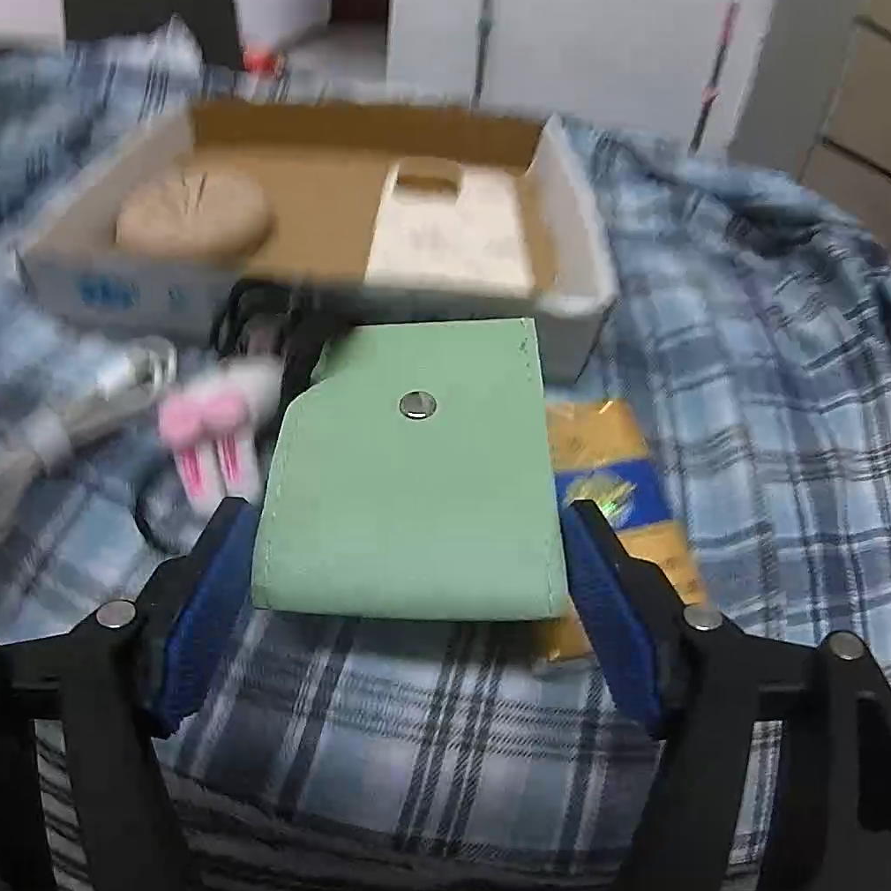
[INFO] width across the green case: 68 mm
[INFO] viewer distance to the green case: 117 mm
